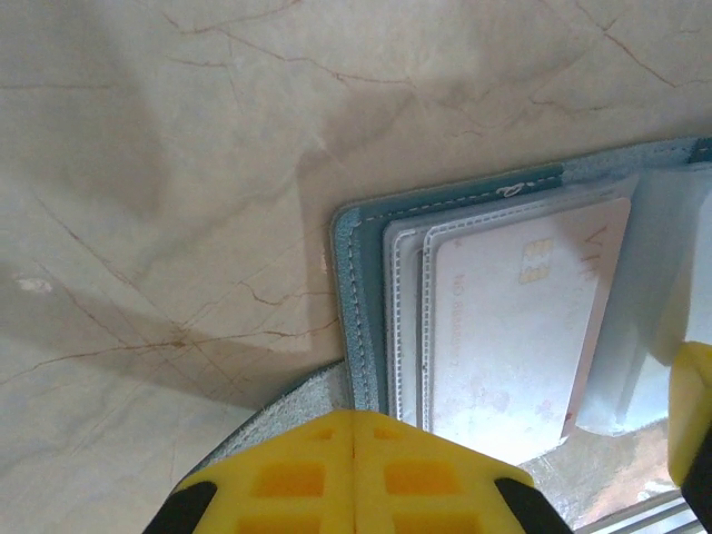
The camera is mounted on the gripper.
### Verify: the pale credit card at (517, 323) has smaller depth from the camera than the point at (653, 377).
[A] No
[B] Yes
[B]

